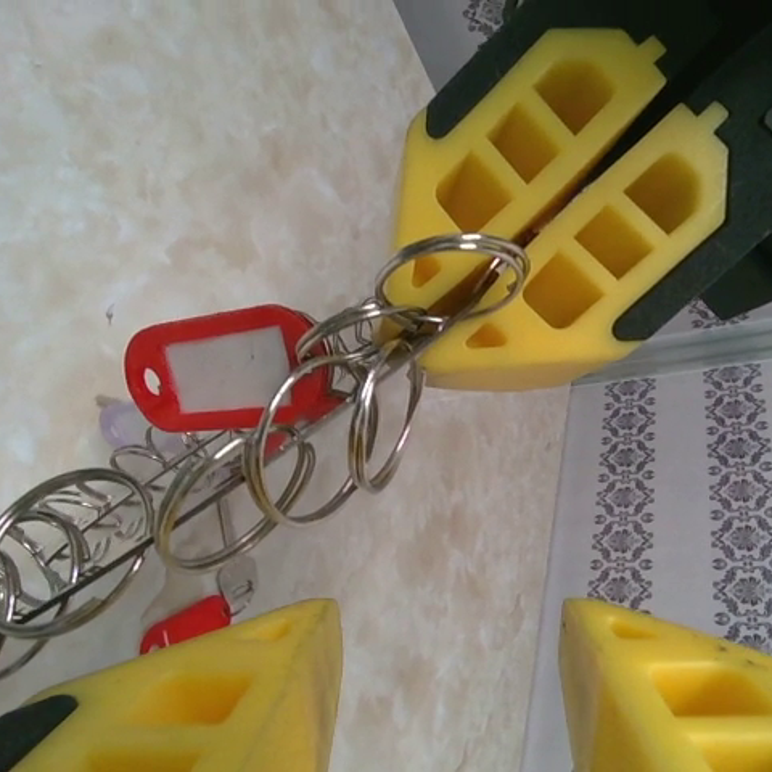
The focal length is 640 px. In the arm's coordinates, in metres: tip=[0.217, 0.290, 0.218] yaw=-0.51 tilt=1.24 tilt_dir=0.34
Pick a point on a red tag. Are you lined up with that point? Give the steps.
Red tag: pixel (216, 365)
Spot straight below the gripper: left of the picture
Error right in the picture ~ -0.012 m, after correcting for the viewing angle (in raw pixels, the point is right of the landing spot)
Error up in the picture ~ 0.046 m
Picture right, in the arm's axes = (cos(yaw), sin(yaw)) = (cos(-0.51), sin(-0.51)) = (0.873, -0.488)
Picture up, in the arm's axes = (-sin(yaw), cos(yaw)) = (0.488, 0.873)
Move = error right * picture right + error up * picture up = -0.012 * (0.873, -0.488) + 0.046 * (0.488, 0.873) = (0.012, 0.046) m
Goal = tip + move = (0.217, 0.290) + (0.012, 0.046) = (0.229, 0.336) m
Length of the move = sqrt(0.012**2 + 0.046**2) = 0.048 m
Lined up (within 0.02 m)? 0.048 >= 0.02, so no
